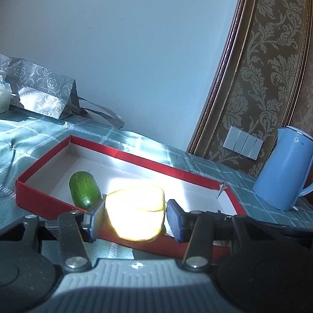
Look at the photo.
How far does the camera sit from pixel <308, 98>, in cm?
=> approx. 79.0 centimeters
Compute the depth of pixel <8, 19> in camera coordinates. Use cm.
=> approx. 61.5 centimeters
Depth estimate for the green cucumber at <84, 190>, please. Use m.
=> approx. 0.200 meters
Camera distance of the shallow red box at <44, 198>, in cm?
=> approx. 17.7 centimeters
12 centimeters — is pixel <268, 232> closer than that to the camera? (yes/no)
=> yes
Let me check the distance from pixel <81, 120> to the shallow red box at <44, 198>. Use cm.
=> approx. 44.6 centimeters
